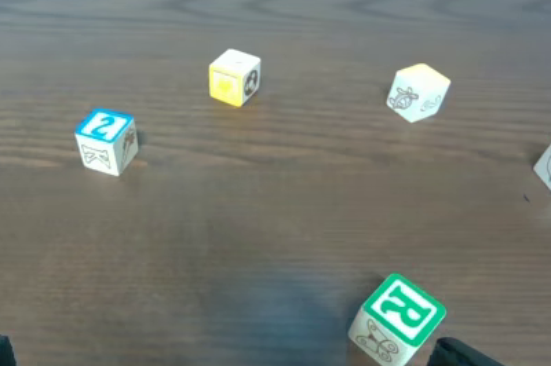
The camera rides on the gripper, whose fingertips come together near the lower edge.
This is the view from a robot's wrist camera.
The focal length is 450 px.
- How far forward of the tool tip is the pale block @ x=420, y=85, along the tool axis? Use centimetres.
- 26.4 cm
- The pale block @ x=420, y=85: left or right of the hand?
- Right
